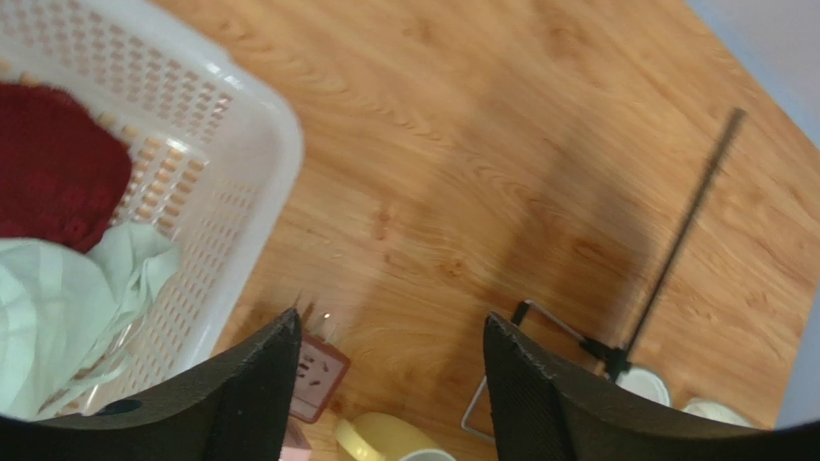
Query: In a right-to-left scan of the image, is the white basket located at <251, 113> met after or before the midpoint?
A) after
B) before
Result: A
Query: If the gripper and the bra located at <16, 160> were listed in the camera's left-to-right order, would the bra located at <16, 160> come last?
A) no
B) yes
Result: A
